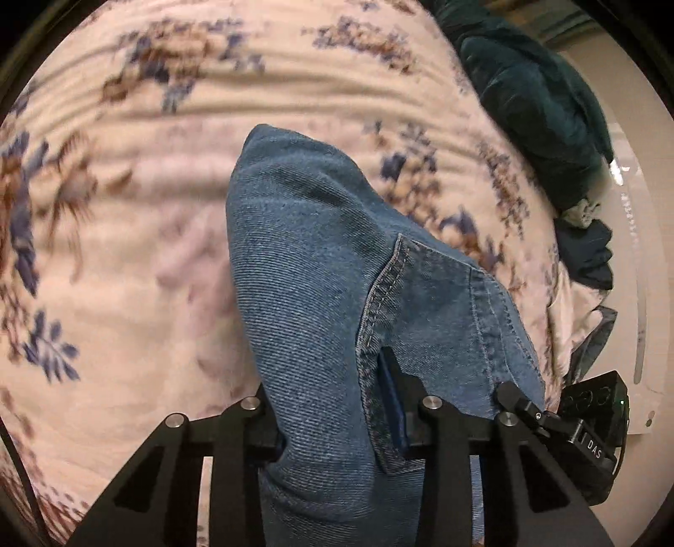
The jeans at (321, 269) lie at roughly 4.0 inches from the camera.
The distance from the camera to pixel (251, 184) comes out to 4.3 inches.
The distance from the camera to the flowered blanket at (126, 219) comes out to 5.5 inches.
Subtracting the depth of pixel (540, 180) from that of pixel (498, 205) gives -6.6 inches.
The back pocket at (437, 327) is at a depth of 6.0 inches.
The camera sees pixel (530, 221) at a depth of 17.3 inches.
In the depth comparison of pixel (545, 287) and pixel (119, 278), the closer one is pixel (119, 278).
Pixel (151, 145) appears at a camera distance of 5.9 inches.
